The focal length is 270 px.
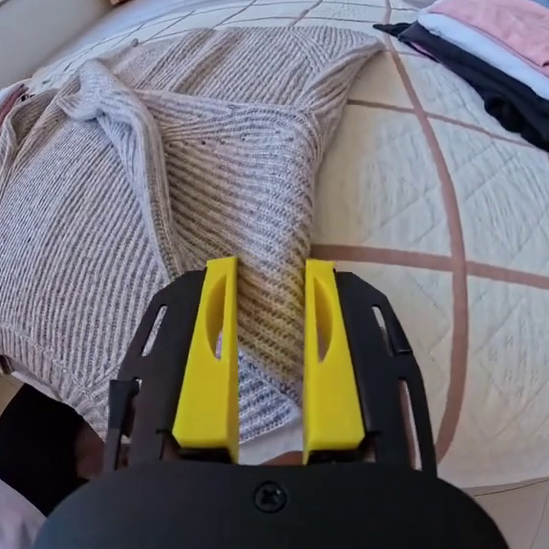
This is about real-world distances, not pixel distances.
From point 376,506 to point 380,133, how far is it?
271 millimetres

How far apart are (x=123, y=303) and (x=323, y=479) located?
175mm

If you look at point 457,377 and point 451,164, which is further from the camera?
point 451,164

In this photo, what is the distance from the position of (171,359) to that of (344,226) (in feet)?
0.486

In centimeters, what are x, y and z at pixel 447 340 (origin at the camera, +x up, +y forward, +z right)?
(-4.0, 14.6, 11.0)

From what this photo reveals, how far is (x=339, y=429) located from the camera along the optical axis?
5.9 cm

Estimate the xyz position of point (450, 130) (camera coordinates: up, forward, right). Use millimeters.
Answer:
(154, 223, 181)

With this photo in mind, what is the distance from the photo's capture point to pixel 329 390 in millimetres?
68

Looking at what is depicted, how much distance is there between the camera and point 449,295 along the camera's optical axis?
156 millimetres

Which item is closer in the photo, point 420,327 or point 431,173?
point 420,327

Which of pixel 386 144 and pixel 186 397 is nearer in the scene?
pixel 186 397

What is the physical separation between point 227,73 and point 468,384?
15.70 inches

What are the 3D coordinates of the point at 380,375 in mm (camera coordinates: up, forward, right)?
(-29, 71, 31)

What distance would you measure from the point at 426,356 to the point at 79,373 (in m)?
0.249

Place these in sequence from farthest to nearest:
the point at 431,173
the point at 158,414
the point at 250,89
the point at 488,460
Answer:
1. the point at 250,89
2. the point at 431,173
3. the point at 488,460
4. the point at 158,414

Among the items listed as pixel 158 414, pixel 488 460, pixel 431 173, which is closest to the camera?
pixel 158 414

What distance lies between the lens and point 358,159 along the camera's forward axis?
0.690 ft

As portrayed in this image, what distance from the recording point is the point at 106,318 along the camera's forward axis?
171 mm

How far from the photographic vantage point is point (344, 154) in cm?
21.4

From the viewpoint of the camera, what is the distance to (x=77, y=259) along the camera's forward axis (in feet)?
0.625

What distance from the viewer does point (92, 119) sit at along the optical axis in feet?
0.937

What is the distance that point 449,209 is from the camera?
0.592 feet

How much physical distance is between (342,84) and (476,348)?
0.282 m
